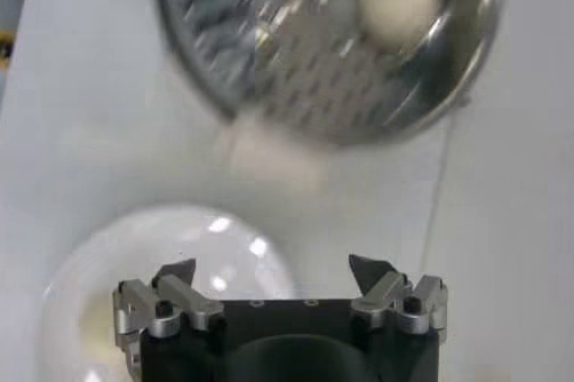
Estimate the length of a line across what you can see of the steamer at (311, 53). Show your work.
Real size ≈ 26.2 cm
Opposite edges: (176, 53), (487, 53)
Apparent size = 487 - 176 = 311 px
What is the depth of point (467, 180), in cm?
58.5
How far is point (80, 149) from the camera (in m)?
0.44
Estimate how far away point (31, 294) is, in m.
0.43
